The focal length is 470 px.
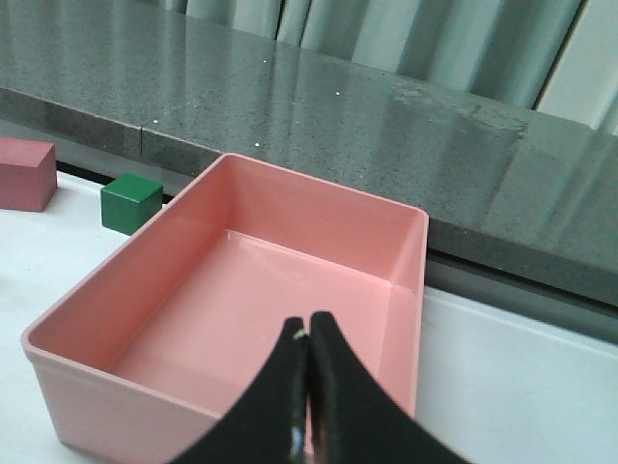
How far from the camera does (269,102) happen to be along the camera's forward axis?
74.1 cm

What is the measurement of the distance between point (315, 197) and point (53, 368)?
0.313 metres

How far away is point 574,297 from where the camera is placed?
1.759ft

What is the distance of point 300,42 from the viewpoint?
1.110 meters

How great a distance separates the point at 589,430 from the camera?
0.432 m

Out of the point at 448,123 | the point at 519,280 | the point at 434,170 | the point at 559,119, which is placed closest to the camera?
the point at 519,280

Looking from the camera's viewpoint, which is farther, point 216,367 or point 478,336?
point 478,336

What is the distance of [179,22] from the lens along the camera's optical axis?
1.070m

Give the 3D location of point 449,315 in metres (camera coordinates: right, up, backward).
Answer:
(0.154, -0.105, -0.533)

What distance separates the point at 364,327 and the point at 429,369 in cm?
7.3

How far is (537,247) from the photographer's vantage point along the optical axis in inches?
20.06

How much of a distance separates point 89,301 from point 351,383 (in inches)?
12.07

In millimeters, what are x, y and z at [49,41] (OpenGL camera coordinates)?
(-432, 297, -783)

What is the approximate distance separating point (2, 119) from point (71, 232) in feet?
0.679

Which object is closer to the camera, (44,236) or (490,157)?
(44,236)

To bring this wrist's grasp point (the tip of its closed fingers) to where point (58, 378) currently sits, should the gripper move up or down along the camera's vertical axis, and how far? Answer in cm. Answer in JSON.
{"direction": "down", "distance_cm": 6.2}

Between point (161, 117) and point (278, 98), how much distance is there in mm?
224

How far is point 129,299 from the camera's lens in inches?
15.51

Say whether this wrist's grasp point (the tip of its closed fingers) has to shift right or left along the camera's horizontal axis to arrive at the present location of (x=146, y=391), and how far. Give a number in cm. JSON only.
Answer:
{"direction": "left", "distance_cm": 9.5}

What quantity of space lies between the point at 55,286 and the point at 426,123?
0.603m

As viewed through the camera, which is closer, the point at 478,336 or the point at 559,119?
the point at 478,336

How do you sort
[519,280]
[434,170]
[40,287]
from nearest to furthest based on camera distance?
[40,287] → [519,280] → [434,170]

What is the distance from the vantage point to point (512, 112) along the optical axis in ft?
3.176

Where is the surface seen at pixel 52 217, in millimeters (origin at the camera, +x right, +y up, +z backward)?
(-298, 6, -547)

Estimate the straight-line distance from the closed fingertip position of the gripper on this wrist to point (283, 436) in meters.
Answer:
0.051

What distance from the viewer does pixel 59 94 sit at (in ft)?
1.986

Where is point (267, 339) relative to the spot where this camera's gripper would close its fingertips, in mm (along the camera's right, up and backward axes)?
(-43, -78, -324)
